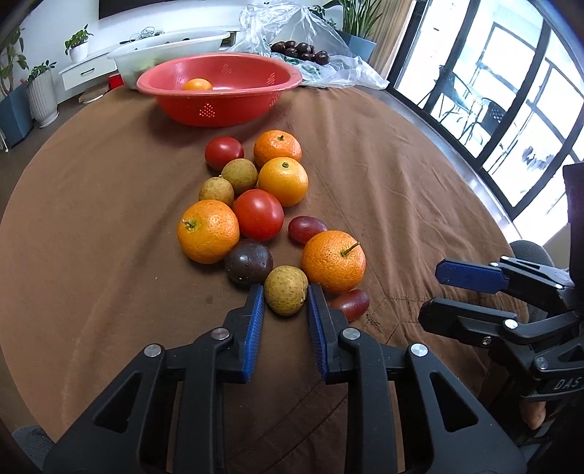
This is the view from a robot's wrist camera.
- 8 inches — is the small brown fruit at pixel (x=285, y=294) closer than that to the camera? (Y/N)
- Y.
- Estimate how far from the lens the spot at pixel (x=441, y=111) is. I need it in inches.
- Roughly 68.1 inches.
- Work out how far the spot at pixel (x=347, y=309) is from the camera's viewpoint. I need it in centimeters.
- Roughly 12.2 centimeters.
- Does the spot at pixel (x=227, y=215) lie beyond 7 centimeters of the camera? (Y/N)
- Y.
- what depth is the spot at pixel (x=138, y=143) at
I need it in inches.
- Roughly 7.4 inches.
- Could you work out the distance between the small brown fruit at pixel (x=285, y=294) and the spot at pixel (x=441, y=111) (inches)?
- Roughly 106.8 inches.
